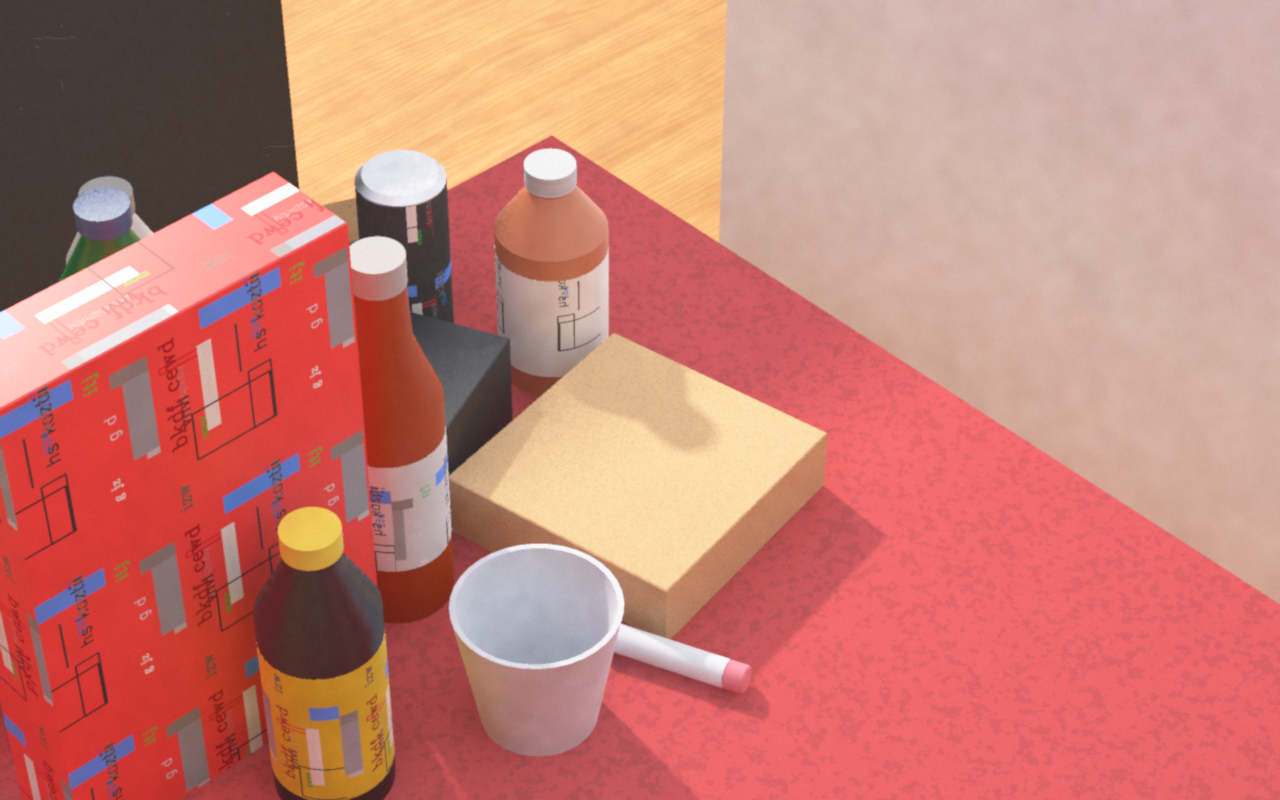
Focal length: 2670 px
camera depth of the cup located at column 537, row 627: 5 ft.
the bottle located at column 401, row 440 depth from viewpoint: 4 ft.
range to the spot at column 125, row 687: 4 ft.
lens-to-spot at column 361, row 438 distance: 4 ft.
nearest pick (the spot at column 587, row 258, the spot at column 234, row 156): The spot at column 587, row 258.
